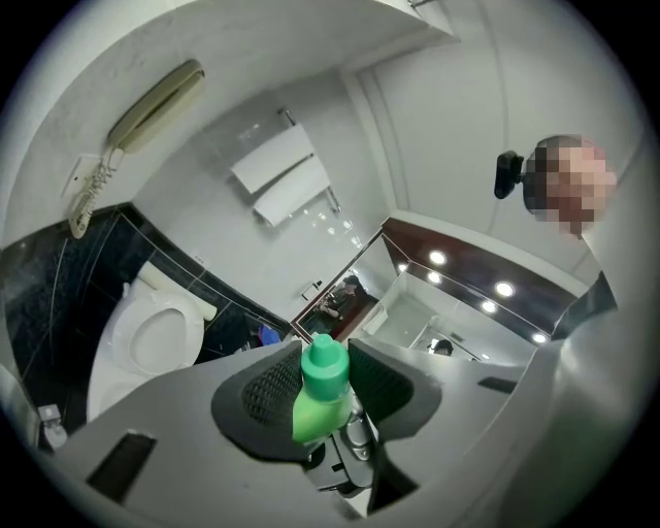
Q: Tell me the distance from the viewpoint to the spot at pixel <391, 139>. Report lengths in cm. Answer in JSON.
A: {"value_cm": 77.1}
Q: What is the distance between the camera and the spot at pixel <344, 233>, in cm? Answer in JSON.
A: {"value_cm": 107.5}
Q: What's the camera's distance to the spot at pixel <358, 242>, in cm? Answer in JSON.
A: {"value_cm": 119.5}
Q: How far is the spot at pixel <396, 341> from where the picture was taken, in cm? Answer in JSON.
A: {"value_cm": 205.0}
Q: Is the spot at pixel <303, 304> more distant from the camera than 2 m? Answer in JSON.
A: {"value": false}
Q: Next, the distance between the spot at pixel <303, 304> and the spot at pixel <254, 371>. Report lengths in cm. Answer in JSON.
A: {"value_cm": 109.5}
